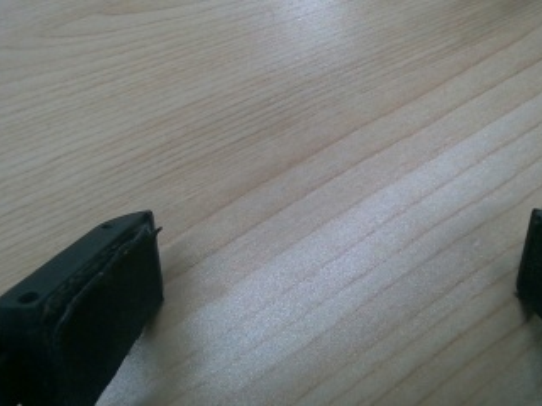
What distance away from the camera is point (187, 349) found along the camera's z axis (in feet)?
0.318

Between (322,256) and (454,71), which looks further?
(454,71)

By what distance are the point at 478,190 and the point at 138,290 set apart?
0.100 m

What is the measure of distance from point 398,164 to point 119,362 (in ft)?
0.302

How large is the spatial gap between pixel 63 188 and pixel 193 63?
0.062 metres

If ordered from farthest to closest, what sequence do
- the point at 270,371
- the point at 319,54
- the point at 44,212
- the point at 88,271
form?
the point at 319,54, the point at 44,212, the point at 270,371, the point at 88,271

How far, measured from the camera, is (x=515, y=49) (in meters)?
0.131

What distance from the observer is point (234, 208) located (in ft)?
0.365

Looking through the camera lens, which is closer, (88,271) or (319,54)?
(88,271)

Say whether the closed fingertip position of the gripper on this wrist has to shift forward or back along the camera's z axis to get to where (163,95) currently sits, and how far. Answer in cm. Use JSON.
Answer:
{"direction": "forward", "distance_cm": 1.9}

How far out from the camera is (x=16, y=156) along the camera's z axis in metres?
0.123

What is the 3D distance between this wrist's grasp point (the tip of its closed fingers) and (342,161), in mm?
21

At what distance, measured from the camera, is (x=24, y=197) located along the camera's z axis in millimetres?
117

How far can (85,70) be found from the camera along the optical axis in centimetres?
13.7

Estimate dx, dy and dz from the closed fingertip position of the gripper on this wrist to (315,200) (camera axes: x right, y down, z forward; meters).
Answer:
(-0.005, -0.007, 0.000)

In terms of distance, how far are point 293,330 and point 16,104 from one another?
12.1 centimetres

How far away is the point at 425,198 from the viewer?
0.358ft

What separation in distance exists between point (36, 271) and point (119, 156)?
0.064 metres

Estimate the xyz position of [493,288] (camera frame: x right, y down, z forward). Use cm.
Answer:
(6.2, 2.4, 9.8)

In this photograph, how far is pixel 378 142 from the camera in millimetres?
118

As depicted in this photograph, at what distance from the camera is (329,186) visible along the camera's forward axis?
0.113 metres

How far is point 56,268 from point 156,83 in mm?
88

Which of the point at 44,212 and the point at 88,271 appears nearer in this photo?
the point at 88,271

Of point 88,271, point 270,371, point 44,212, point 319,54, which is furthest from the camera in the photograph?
point 319,54

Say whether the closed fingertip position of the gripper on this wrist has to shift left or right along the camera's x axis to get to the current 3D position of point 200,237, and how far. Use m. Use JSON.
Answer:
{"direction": "left", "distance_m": 0.039}

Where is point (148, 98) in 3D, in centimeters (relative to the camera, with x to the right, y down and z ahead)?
(-4.2, -3.6, 13.0)

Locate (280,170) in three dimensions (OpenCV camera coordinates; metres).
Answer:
(0.003, -0.010, 0.116)
